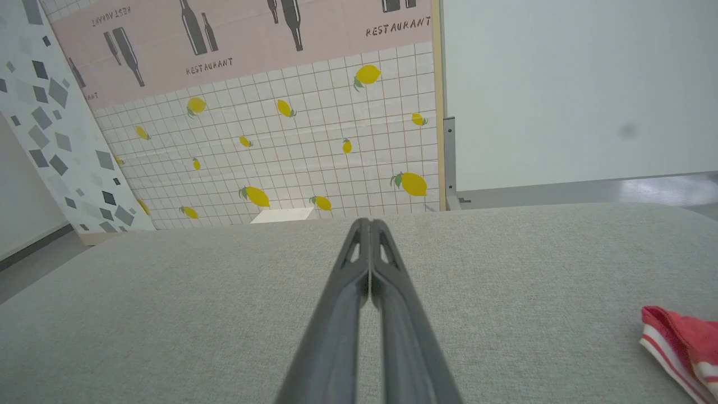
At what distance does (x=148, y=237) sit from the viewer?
0.546 metres

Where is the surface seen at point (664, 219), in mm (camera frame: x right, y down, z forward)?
(378, 24, 325)

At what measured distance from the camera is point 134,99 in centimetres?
96.3

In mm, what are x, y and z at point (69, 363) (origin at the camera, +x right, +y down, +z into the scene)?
(-295, 167, 263)

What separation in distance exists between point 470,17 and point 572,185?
0.706 metres

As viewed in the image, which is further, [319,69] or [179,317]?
[319,69]

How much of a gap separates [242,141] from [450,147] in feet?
2.422

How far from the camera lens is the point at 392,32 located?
0.750m

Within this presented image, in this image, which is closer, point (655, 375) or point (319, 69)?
point (655, 375)

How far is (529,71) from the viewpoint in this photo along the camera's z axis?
0.884 meters

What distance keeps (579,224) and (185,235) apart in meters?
0.627

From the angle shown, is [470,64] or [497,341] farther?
[470,64]

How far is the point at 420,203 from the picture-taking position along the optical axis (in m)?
0.954

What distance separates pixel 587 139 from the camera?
0.944 metres

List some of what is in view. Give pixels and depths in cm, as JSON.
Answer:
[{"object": "pink panel", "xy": [253, 38], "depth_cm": 81.3}]

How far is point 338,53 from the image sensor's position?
0.795 metres

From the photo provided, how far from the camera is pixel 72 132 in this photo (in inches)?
42.36

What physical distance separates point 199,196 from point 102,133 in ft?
1.455
